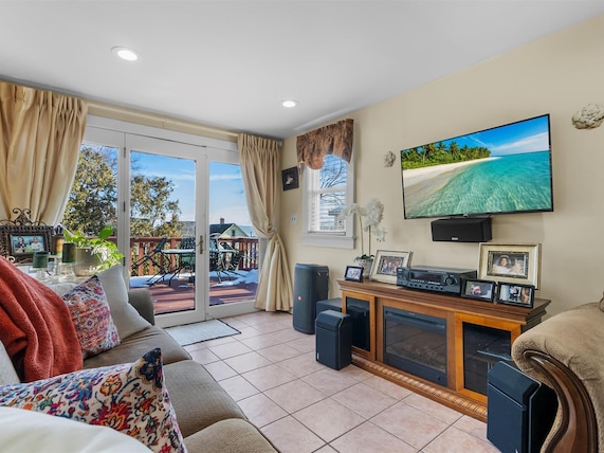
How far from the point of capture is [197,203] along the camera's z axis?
12.4 feet

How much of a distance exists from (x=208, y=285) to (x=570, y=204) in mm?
3524

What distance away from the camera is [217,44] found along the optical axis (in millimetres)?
2149

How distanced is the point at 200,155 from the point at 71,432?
368 centimetres

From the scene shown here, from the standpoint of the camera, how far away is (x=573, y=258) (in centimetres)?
196

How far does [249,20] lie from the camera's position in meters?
1.91

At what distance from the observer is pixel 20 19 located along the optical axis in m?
1.89

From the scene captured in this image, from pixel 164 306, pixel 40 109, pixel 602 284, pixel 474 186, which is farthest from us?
pixel 164 306

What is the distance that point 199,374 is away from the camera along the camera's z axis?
1410 mm

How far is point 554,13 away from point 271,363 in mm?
3094

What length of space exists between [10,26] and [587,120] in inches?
143

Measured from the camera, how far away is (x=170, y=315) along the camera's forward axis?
3.56 m

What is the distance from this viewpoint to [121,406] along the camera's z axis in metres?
0.53

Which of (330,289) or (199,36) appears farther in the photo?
(330,289)

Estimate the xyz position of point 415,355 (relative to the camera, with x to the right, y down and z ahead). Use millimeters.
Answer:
(834, 948, 2307)

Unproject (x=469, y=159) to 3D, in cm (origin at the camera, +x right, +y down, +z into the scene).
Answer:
(123, -50, 231)

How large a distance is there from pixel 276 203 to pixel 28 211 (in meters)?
2.66

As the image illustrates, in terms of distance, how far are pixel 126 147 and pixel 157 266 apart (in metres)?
1.33

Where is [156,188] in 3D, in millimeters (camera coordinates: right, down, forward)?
(-1648, -424, 3499)

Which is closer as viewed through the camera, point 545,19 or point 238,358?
point 545,19

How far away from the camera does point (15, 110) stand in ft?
8.55

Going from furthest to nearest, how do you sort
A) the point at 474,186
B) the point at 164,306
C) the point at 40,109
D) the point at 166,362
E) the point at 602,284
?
the point at 164,306 > the point at 40,109 > the point at 474,186 > the point at 602,284 > the point at 166,362

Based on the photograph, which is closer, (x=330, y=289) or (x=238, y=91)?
(x=238, y=91)
